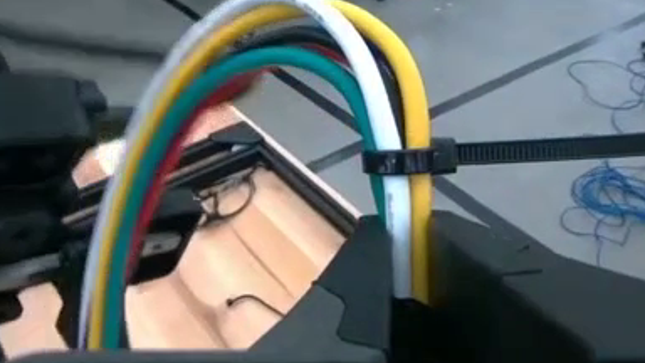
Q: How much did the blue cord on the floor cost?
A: The photo can't show what the blue cord cost.
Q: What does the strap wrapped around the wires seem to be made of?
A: Black plastic
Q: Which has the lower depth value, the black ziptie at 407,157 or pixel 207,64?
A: The black ziptie at 407,157.
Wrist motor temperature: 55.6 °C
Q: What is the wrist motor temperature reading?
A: 55.6 °C
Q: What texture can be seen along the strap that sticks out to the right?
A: It has a row of fine ridges running along its length.
